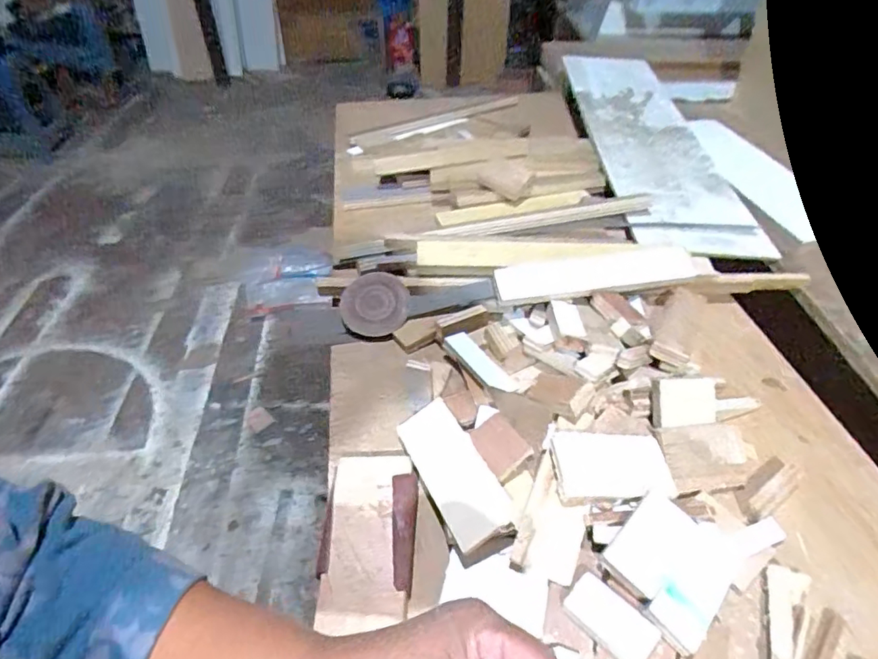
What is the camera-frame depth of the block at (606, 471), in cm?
47.1
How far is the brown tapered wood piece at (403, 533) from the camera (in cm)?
45.3
